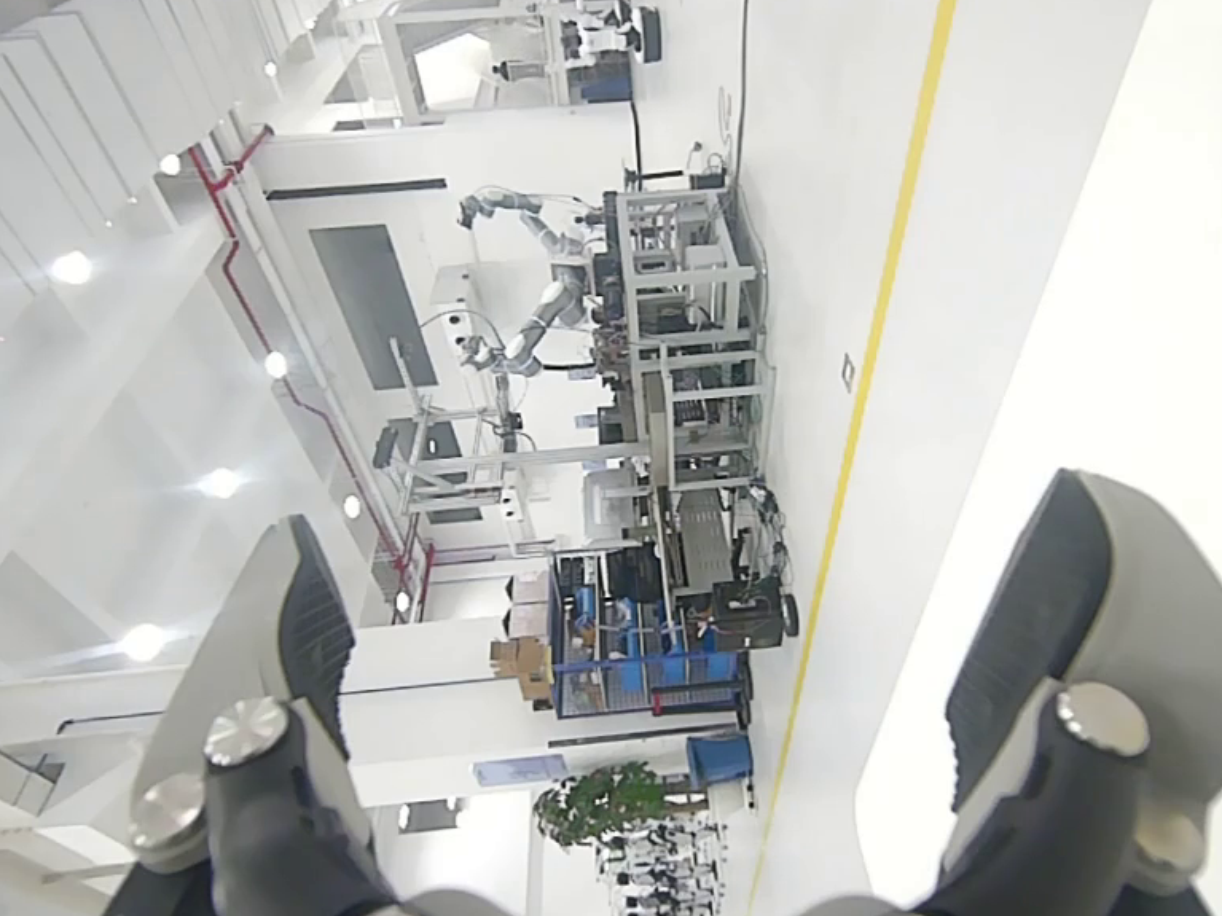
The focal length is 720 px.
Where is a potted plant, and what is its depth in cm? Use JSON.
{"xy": [604, 802], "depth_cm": 586.1}
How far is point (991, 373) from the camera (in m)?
1.723
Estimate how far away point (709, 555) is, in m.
4.714
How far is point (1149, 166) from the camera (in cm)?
28.5
